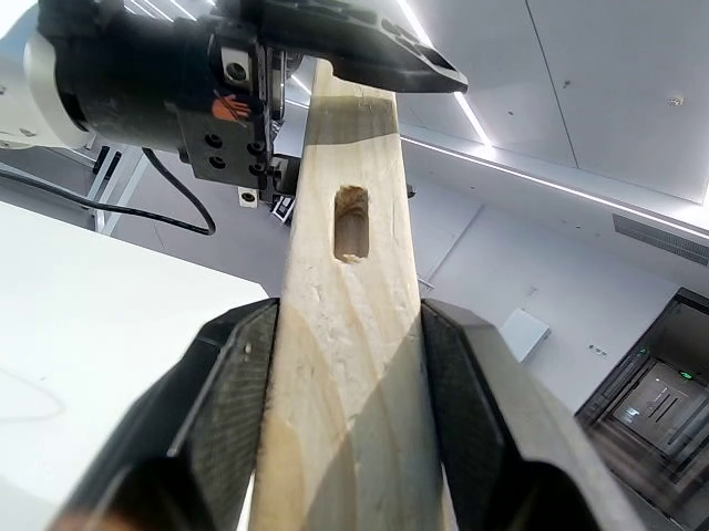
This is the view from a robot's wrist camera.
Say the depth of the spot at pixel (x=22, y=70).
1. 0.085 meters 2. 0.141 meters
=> 2
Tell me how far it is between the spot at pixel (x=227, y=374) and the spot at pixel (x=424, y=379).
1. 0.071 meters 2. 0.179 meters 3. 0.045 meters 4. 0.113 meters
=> 3
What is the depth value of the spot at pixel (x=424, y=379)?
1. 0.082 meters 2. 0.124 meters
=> 1
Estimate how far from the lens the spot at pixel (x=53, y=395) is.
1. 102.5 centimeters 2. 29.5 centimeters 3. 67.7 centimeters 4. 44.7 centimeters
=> 2
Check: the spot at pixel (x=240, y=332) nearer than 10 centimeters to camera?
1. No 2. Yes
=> 2
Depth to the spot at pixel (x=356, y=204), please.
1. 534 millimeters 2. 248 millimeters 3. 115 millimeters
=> 3
